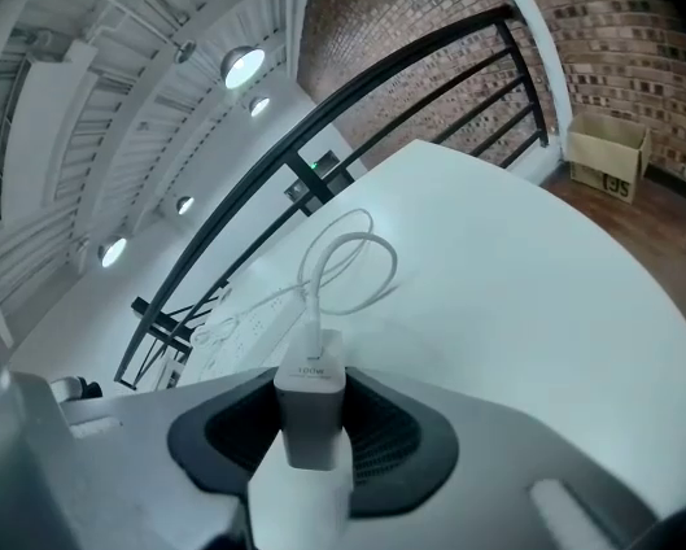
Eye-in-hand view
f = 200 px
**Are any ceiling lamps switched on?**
Yes, several of the hanging lamps are lit.

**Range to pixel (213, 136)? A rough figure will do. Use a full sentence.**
From where the picture was taken, pixel (213, 136) is about 374 cm away.

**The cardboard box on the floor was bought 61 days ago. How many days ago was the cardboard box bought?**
The cardboard box was bought 61 days ago.

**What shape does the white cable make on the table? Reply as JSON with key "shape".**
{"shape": "loop"}

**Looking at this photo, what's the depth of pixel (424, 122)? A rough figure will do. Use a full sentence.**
In camera coordinates, pixel (424, 122) has a depth of 194 cm.

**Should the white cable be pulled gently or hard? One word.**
Gently

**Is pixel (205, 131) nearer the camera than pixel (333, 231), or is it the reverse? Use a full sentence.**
In the depth comparison of pixel (205, 131) and pixel (333, 231), the closer one is pixel (333, 231).

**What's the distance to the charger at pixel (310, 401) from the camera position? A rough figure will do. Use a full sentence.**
The distance between the lens and the charger at pixel (310, 401) is 8 cm.

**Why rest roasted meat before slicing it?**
Resting lets the meat hold on to more of its juices when it is cut.

